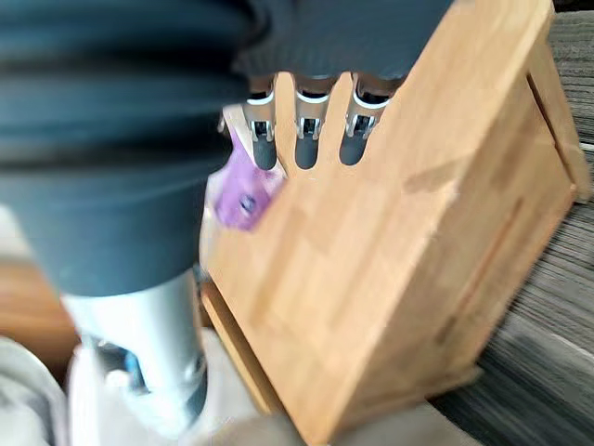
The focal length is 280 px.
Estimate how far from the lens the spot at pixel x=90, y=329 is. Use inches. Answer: ~3.7 in
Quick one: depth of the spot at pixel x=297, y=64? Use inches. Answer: ~2.9 in
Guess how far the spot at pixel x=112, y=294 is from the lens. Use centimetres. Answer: ~7.8 cm
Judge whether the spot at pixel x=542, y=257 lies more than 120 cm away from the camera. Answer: No
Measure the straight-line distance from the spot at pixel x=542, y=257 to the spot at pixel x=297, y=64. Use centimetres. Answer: ~67.3 cm
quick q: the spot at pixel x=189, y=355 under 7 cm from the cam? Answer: No
